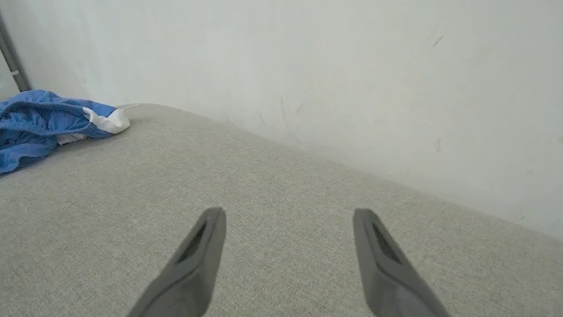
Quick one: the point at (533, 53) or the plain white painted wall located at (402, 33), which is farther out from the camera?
The plain white painted wall located at (402, 33) is further away.
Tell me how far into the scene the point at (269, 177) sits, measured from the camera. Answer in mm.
362 mm or so.
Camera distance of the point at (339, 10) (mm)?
It's roughly 468 mm from the lens.
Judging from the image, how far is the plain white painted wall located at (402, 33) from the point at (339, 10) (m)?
About 0.094 m.
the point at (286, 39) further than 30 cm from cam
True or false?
true
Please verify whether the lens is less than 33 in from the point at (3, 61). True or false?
false
